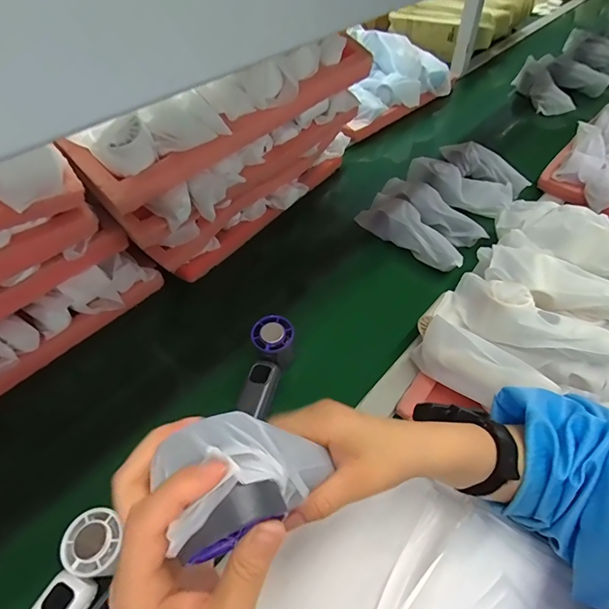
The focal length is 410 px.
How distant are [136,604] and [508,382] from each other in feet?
1.287

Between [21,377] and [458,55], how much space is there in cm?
124.9

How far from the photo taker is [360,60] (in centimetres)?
61.1

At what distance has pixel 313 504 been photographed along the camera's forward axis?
0.257 meters

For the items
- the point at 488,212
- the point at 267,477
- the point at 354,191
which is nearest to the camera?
the point at 267,477

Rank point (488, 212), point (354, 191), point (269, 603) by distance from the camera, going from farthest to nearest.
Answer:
point (354, 191), point (488, 212), point (269, 603)

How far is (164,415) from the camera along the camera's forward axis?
2.453 feet

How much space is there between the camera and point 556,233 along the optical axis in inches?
19.90

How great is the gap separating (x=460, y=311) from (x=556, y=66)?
39.86 inches

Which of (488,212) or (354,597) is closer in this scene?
(354,597)

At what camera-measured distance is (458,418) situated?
14.29 inches

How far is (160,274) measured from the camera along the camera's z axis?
632mm

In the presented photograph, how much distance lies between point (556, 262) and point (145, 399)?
2.228 ft

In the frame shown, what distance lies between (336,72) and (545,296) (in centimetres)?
42.0

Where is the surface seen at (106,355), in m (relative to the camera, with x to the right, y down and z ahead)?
(-0.328, 0.087, 0.697)

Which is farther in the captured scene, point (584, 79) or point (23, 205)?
point (584, 79)

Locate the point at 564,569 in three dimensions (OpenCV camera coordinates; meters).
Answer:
(0.235, 0.240, 0.340)

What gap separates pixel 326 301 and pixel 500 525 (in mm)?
547

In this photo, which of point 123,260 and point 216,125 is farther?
point 123,260

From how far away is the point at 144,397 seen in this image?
2.401ft

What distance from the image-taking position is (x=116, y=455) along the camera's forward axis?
2.333 feet

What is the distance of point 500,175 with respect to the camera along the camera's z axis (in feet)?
2.498

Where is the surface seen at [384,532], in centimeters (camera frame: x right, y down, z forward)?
(7.8, 22.0, 37.7)
